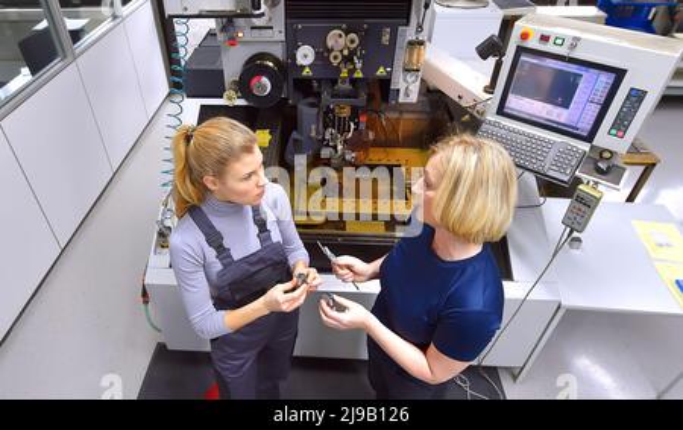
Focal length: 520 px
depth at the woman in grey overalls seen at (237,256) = 1.72 m
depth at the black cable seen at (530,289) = 2.14 m
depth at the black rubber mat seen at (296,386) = 2.50 m
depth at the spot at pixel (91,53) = 3.38 m
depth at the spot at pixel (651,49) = 1.80 m
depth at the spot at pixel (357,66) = 1.87 m
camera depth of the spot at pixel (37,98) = 2.83 m
